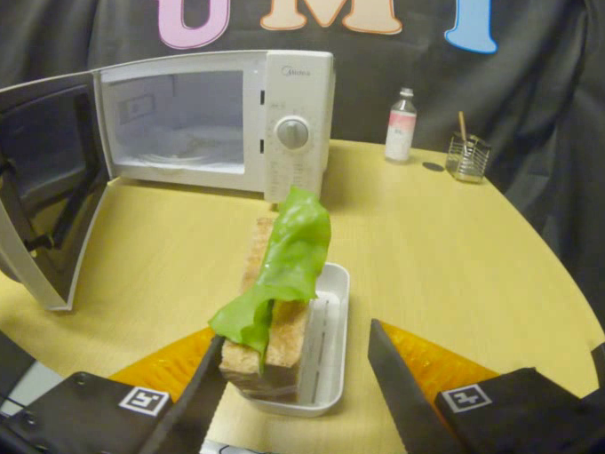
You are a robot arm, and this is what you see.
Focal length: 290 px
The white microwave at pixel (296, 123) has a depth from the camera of 13.2 in.
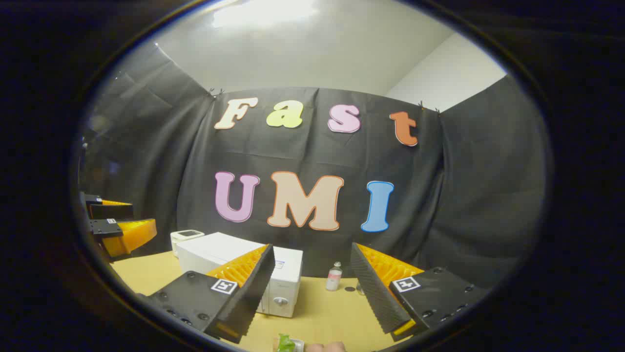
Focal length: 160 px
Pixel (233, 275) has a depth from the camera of 3.1 in.
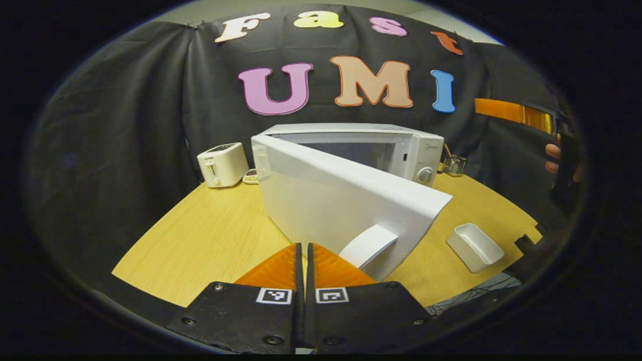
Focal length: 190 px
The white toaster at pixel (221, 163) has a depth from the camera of 21.5 in.
